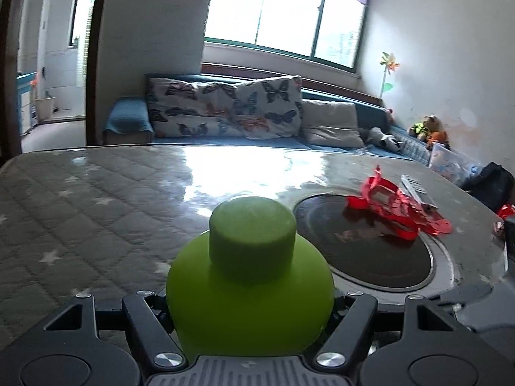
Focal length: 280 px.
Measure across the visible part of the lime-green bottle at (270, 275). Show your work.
Actual size ≈ 6.6 cm
Edge pixels: (167, 278), (331, 274)
Size in the image = √((331 - 167)² + (278 - 274)²) = 164 px
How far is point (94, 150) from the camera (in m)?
0.457
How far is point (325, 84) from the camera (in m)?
2.363
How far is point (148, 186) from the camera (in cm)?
37.2
